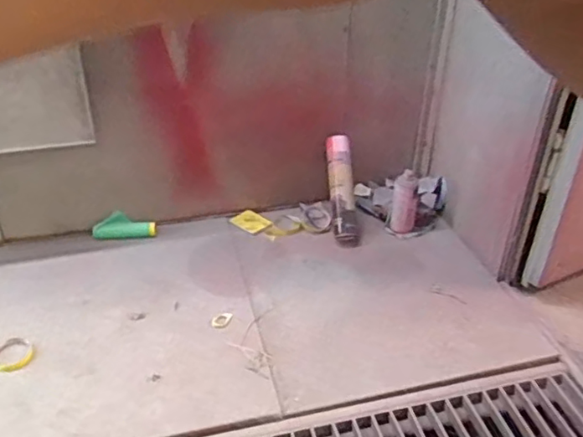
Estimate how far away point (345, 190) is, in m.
1.511
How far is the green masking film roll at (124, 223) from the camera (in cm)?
154.6
